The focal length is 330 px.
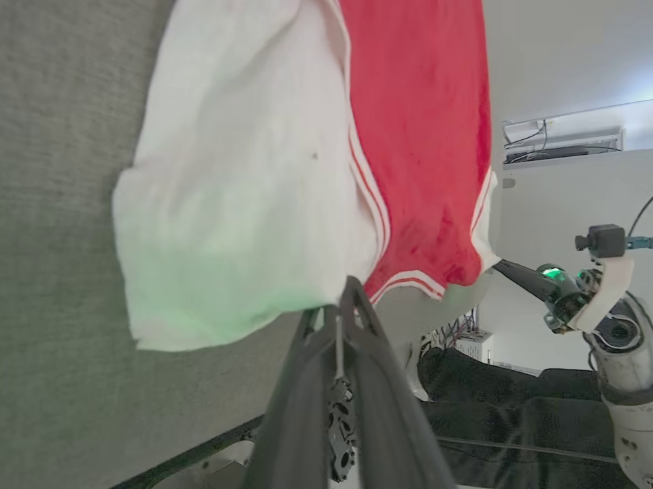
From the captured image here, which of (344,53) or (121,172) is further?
(344,53)

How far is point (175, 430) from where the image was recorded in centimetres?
15.1

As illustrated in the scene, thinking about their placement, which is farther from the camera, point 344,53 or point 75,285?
point 344,53

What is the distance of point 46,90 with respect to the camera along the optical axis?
9.7 cm

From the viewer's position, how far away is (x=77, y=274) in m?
0.113

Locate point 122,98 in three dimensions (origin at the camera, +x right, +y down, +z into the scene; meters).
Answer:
(-0.068, -0.049, 0.112)

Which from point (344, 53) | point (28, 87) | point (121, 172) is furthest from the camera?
point (344, 53)

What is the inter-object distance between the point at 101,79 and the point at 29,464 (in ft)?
0.426

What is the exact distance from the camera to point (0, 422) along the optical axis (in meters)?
0.103

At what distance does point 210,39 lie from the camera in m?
0.121

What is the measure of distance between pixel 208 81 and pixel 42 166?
0.194ft

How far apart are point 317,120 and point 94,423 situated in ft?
0.494

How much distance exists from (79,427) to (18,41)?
127 millimetres

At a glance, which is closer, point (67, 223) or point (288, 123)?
point (67, 223)

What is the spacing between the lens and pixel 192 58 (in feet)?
0.392

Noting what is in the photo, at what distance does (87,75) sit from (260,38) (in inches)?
2.55

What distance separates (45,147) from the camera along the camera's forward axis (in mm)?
100

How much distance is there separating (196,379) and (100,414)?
0.039 metres

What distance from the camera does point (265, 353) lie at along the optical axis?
18.2 cm

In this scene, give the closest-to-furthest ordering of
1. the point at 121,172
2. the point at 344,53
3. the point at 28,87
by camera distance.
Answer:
1. the point at 28,87
2. the point at 121,172
3. the point at 344,53

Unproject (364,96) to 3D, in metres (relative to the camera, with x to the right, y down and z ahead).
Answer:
(0.022, -0.088, 0.196)

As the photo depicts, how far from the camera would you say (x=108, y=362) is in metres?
0.125

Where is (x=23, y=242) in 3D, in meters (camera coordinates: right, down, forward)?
(-0.090, -0.001, 0.100)
